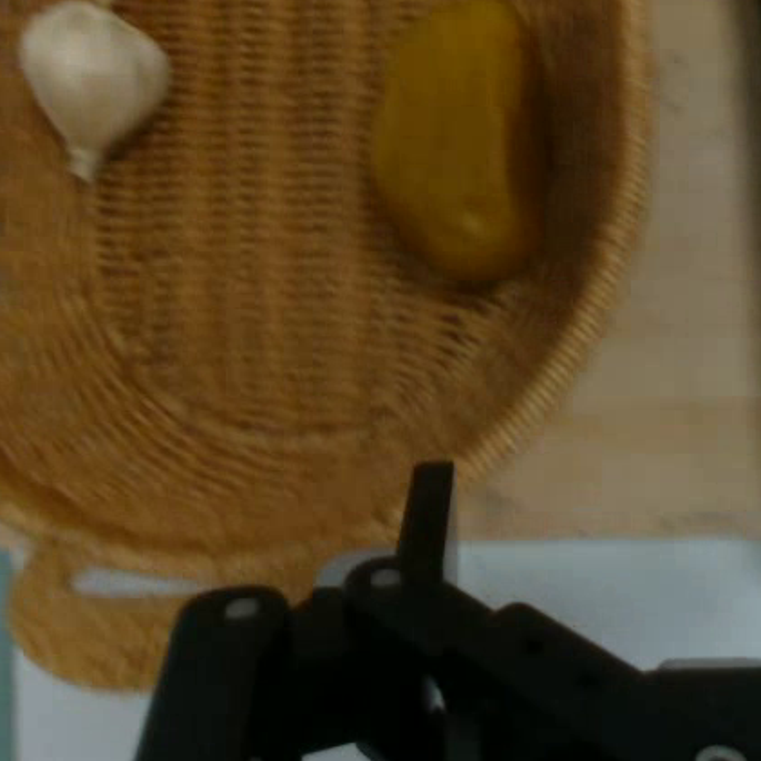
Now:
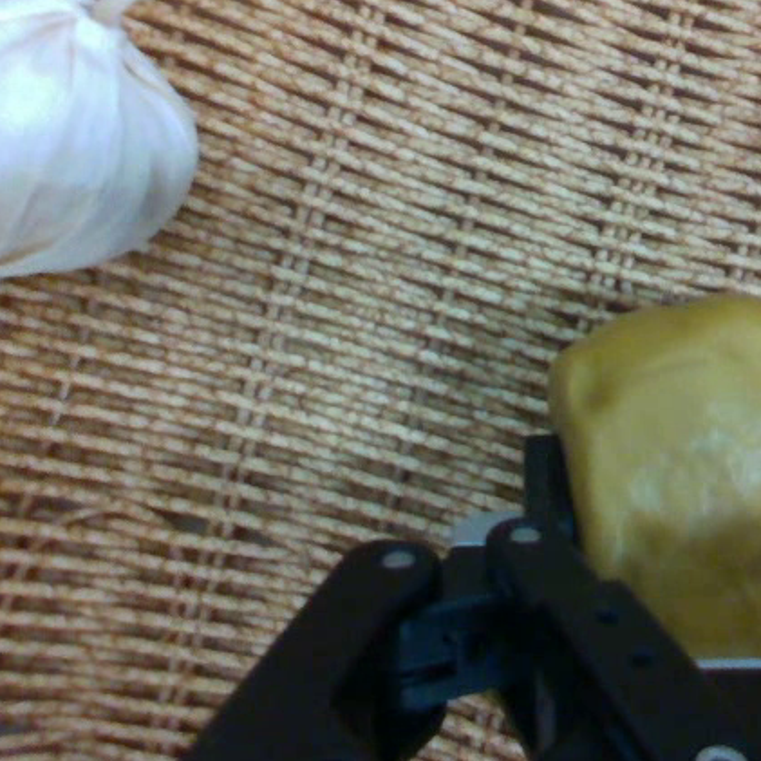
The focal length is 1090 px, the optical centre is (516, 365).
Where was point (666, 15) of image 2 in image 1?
out of view
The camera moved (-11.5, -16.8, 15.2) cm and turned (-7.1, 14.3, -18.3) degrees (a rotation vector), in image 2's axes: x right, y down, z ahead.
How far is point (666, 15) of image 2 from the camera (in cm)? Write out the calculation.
Match in image 1: out of view, so can't triangulate
Estimated depth ≈ 22.3 cm
